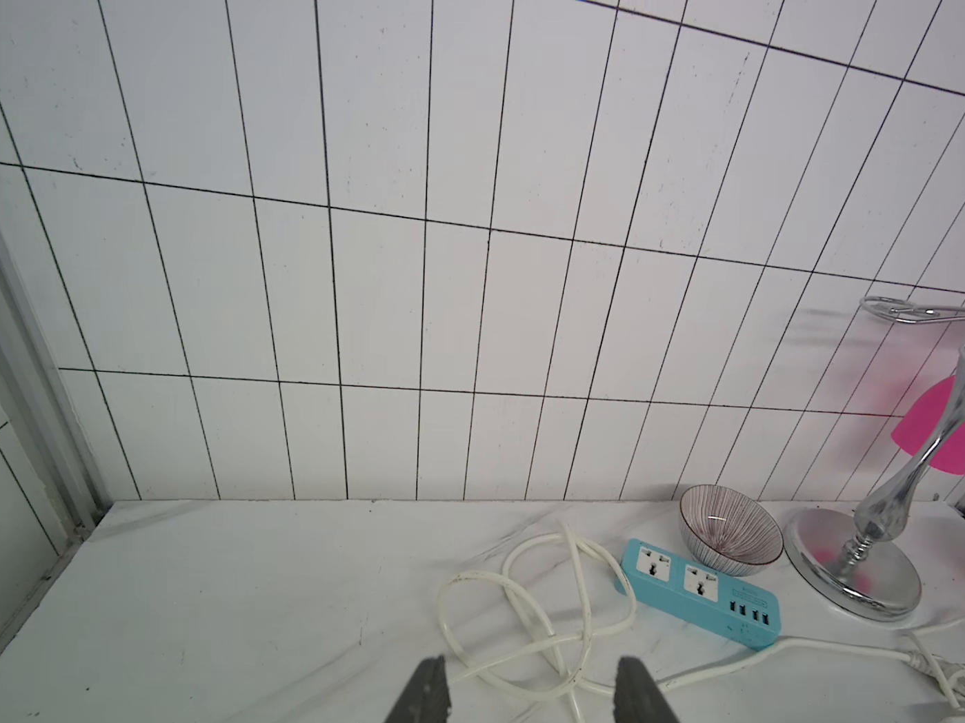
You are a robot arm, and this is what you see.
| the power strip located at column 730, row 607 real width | 5.5 centimeters |
